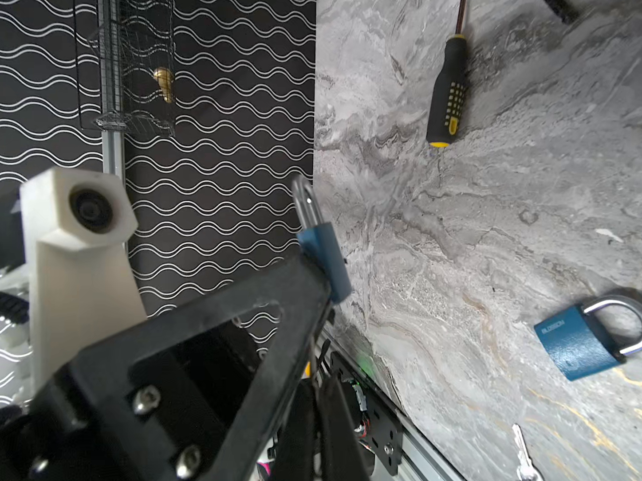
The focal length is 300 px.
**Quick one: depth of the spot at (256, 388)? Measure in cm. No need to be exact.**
Seen from the camera, the spot at (256, 388) lies at a depth of 9cm.

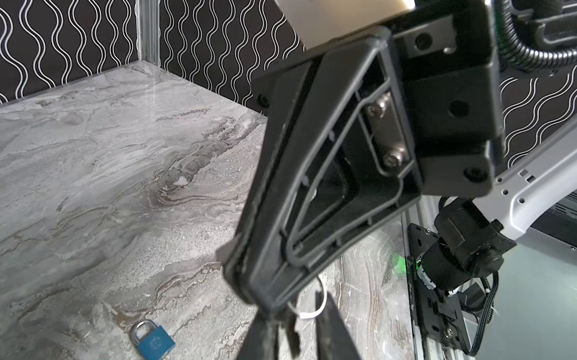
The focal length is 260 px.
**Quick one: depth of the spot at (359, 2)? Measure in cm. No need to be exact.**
Seen from the camera, the spot at (359, 2) lies at a depth of 9cm.

